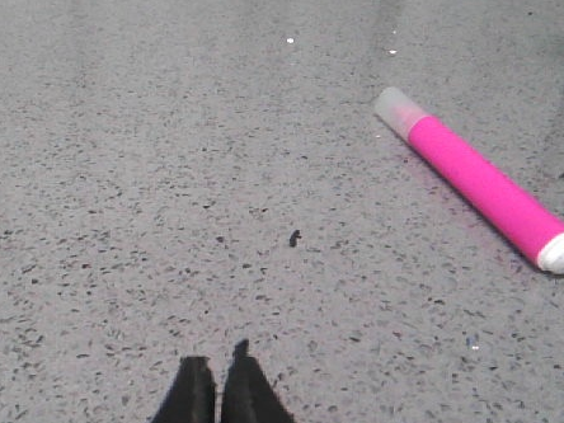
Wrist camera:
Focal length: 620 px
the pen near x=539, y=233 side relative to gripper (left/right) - Right
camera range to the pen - 8.2 inches
